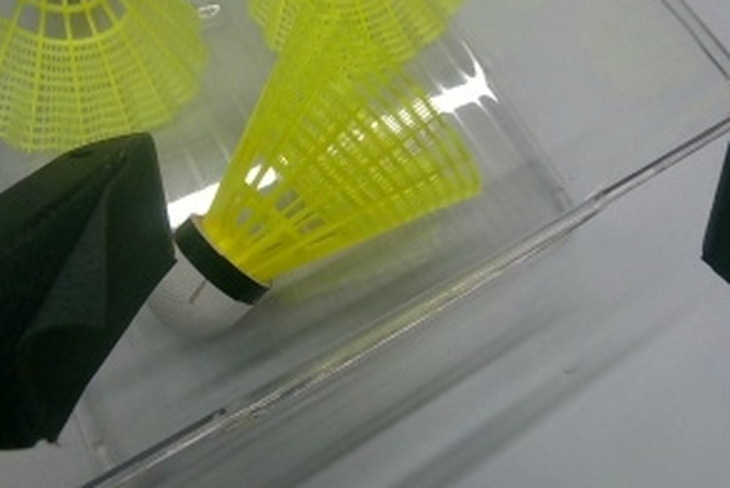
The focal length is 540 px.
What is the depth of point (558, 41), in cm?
20.8
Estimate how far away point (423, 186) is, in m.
0.13
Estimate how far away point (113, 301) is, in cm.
7.4
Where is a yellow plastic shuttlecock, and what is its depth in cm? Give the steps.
Location: (351, 158)
Endpoints: (267, 81), (347, 245)
Apparent span = √((347 − 267)² + (245 − 81)²) = 182 px
Physical span ≈ 4.4 cm
Depth = focal length × physical span / apparent span = 540 × 4.4 / 182 = 13.1 cm
